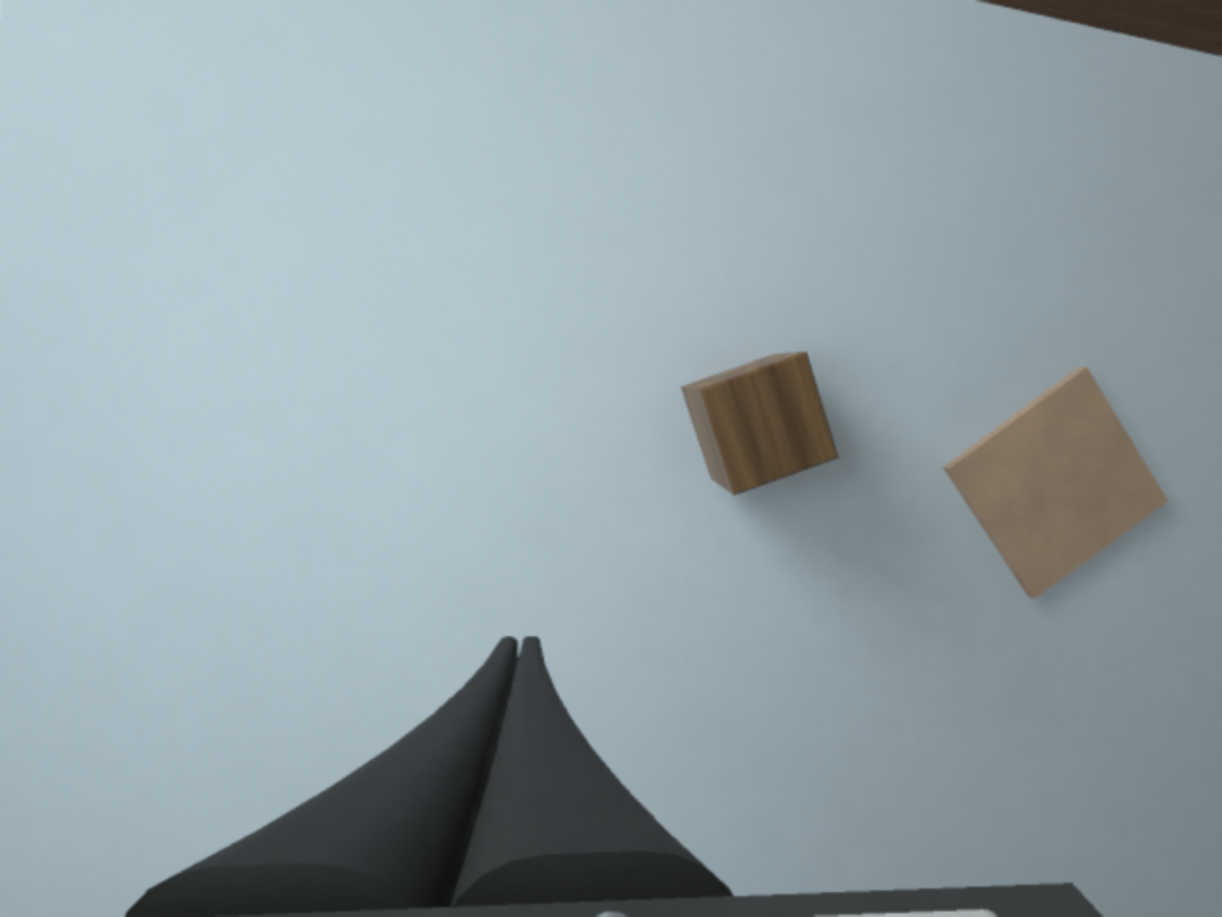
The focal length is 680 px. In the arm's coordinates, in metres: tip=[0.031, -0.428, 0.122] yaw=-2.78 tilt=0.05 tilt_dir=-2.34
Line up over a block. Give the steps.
Block: at (760, 421)
Spot straight below the gripper: (539, 519)
Offset right in the picture ≈ 0.080 m
Offset up in the picture ≈ 0.041 m
Picture right, in the arm's axes = (cos(yaw), sin(yaw)) = (cos(-2.78), sin(-2.78)) = (-0.935, -0.354)
Picture up, in the arm's axes = (-sin(yaw), cos(yaw)) = (0.354, -0.935)
Move = offset right * picture right + offset up * picture up = 0.080 * (-0.935, -0.354) + 0.041 * (0.354, -0.935) = (-0.060, -0.067) m
New position = tip + move = (0.031, -0.428) + (-0.060, -0.067) = (-0.029, -0.495) m
Length of the move = sqrt((-0.060)^2 + (-0.067)^2) = 0.090 m
Lined up before moving (within 0.02 m)? 0.090 >= 0.02, so no
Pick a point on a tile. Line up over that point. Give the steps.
Tile: at (1056, 482)
Spot straight below the gripper: (539, 519)
Offset right in the picture ≈ 0.218 m
Offset up in the picture ≈ 0.009 m
Picture right, in the arm's axes = (cos(yaw), sin(yaw)) = (cos(-2.78), sin(-2.78)) = (-0.935, -0.354)
Picture up, in the arm's axes = (-sin(yaw), cos(yaw)) = (0.354, -0.935)
Move = offset right * picture right + offset up * picture up = 0.218 * (-0.935, -0.354) + 0.009 * (0.354, -0.935) = (-0.201, -0.086) m
New position = tip + move = (0.031, -0.428) + (-0.201, -0.086) = (-0.170, -0.514) m
Length of the move = sqrt((-0.201)^2 + (-0.086)^2) = 0.219 m
Lined up before moving (within 0.02 m)? 0.219 >= 0.02, so no
